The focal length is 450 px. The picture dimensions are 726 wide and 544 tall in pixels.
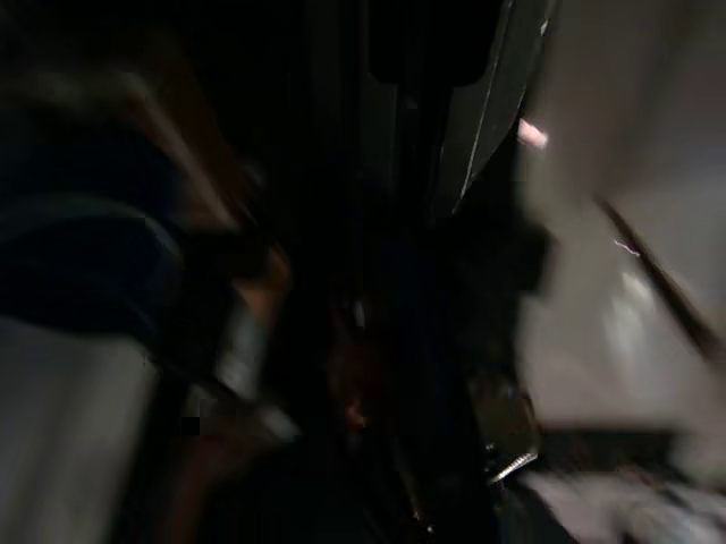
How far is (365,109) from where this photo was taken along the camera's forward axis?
2.74 inches

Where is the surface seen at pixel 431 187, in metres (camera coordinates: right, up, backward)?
(0.012, 0.017, -0.081)

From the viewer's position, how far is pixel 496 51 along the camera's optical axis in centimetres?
6.2

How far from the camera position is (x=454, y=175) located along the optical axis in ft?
0.259

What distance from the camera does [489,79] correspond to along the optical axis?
65 mm

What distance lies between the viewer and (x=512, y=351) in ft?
3.659

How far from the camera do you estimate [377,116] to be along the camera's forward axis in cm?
7.0

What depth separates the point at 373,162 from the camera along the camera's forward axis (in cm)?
7.8

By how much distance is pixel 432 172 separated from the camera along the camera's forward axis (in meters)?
0.077

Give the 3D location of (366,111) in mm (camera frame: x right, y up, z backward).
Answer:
(0, 26, -70)

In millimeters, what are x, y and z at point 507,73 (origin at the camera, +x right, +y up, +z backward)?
(21, 31, -66)

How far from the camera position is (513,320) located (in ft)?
3.245
